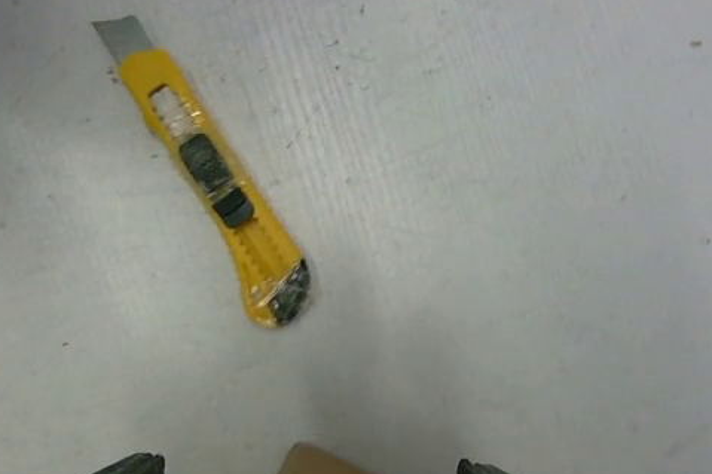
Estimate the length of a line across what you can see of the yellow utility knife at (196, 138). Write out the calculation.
Physical size ≈ 14.5 cm
Opposite edges: (131, 16), (293, 318)
Size in pixels = √((293 − 131)² + (318 − 16)²) = 343 px
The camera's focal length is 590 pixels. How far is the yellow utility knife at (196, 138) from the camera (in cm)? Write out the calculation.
Distance = focal length × physical size ÷ size in pixels = 590 × 14.5 ÷ 343 = 24.9 cm
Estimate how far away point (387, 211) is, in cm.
24.6
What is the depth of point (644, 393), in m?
0.245
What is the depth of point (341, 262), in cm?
24.8
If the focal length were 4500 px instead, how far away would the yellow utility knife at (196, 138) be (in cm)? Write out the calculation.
Distance = focal length × physical size ÷ size in pixels = 4500 × 14.5 ÷ 343 = 190.2 cm
